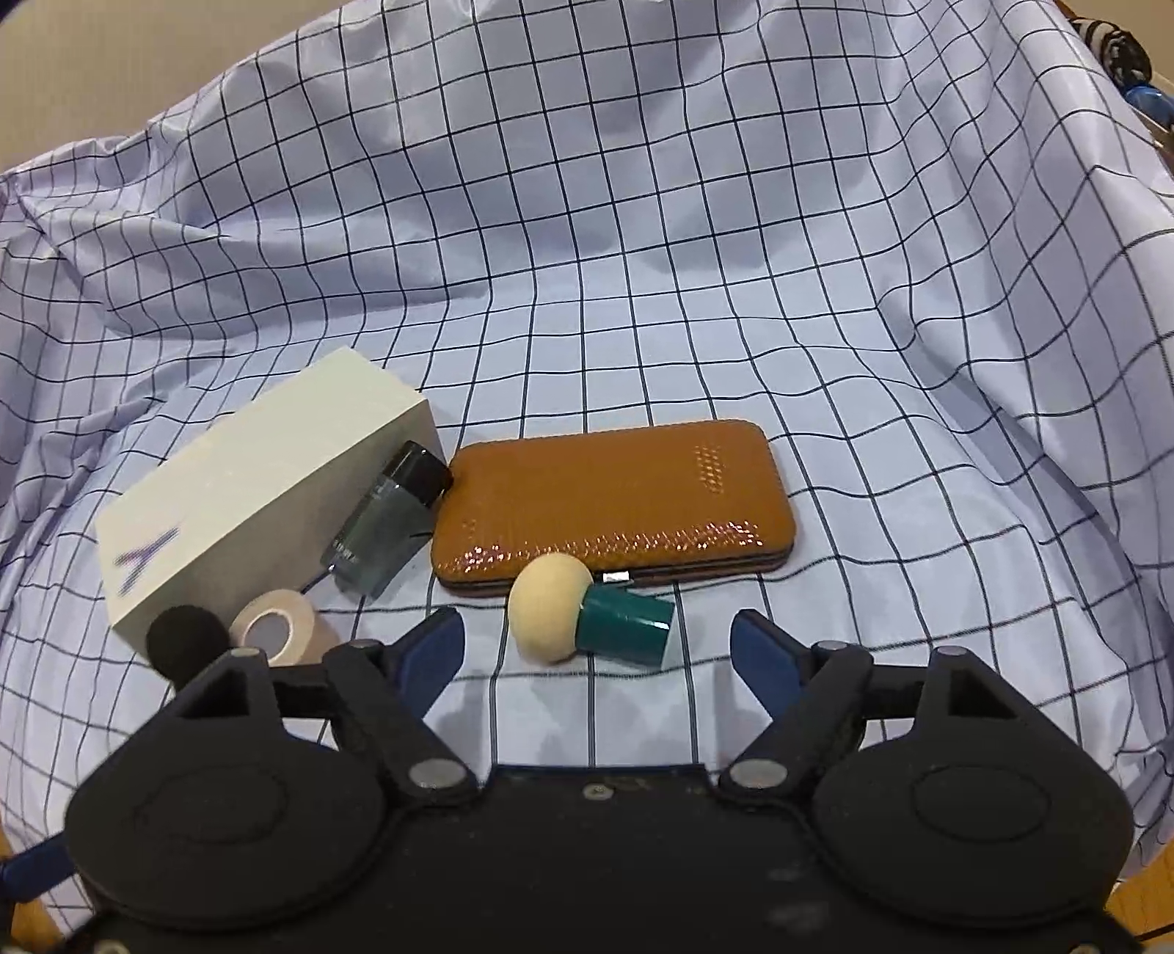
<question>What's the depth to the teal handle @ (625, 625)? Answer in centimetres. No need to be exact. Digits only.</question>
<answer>18</answer>
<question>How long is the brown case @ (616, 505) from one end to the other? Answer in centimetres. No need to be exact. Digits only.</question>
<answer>15</answer>
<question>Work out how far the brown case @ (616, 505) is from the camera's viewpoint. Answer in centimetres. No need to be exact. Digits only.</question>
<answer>23</answer>
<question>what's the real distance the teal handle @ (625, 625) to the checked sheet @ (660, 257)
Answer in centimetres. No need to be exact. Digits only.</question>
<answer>30</answer>
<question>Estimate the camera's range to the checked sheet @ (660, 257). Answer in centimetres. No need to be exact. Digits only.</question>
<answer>38</answer>
